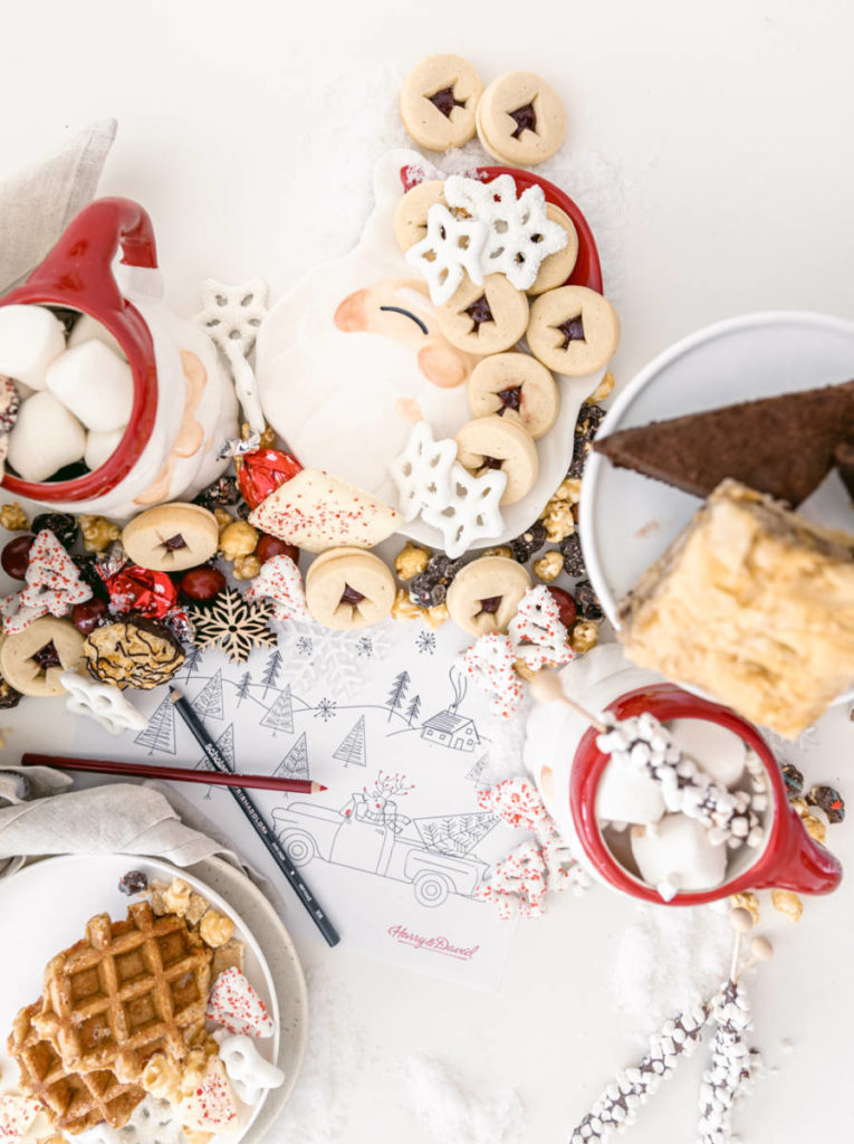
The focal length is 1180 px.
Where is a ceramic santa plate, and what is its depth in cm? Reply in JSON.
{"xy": [382, 370], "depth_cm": 66.0}
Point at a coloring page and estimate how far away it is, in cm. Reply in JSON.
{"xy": [370, 772], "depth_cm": 68.8}
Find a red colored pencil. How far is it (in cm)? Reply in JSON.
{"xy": [174, 774], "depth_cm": 68.4}
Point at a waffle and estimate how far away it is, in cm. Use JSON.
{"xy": [126, 993], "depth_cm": 63.1}
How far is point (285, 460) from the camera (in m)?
0.655
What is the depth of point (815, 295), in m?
0.662
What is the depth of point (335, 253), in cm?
67.3
